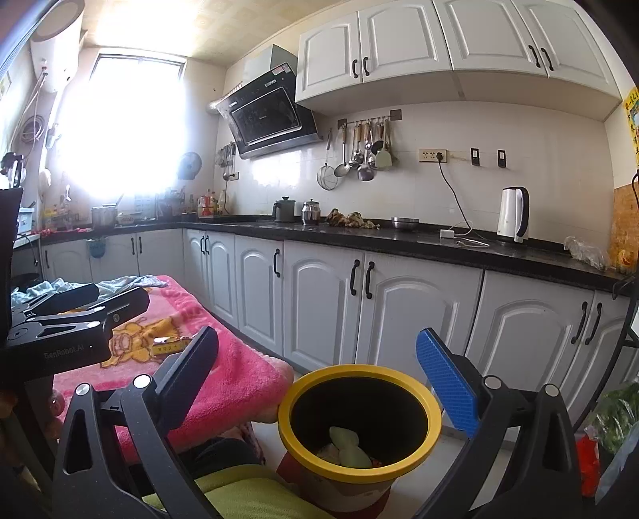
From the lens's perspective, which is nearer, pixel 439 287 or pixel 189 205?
pixel 439 287

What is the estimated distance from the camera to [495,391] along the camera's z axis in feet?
0.20

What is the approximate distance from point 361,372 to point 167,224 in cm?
187.3

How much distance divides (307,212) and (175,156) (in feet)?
5.86

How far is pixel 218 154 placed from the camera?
234.8cm

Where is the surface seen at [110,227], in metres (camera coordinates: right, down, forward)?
(-1.551, -0.261, 1.333)

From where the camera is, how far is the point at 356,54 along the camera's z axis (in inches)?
36.07

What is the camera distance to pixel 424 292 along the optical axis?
2.272 feet

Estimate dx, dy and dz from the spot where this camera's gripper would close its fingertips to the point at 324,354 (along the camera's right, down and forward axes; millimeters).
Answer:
(27, 356, 871)

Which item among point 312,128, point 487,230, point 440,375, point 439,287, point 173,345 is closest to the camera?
point 440,375

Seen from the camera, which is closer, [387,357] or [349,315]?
[387,357]

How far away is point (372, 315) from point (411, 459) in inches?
23.61

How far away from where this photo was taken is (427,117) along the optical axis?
1060 mm

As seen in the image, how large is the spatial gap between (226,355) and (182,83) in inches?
117.03

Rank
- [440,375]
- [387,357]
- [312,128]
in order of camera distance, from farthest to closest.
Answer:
[312,128]
[387,357]
[440,375]

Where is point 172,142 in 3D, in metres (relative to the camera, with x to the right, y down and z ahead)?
(-1.506, -1.245, 1.994)

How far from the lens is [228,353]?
0.40 meters

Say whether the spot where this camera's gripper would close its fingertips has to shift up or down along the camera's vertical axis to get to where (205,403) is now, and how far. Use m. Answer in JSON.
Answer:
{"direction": "down", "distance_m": 0.160}

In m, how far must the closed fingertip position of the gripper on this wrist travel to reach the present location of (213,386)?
0.29

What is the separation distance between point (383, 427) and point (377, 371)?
14.4 centimetres

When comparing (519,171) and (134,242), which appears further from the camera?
(134,242)

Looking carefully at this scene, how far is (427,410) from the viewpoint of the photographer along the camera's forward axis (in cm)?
33.7

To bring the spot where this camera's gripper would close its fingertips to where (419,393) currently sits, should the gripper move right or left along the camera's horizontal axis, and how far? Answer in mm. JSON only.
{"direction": "right", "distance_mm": 189}

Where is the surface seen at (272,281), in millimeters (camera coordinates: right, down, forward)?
(-209, 89, 1139)

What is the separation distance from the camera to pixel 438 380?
0.296 ft

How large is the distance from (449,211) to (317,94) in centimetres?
94.3

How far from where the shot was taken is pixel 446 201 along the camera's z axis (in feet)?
3.57
